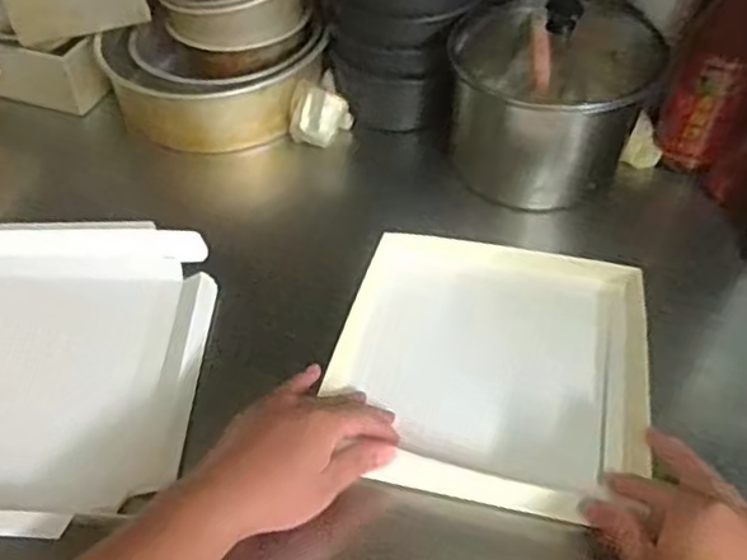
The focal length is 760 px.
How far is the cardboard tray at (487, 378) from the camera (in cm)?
62.9
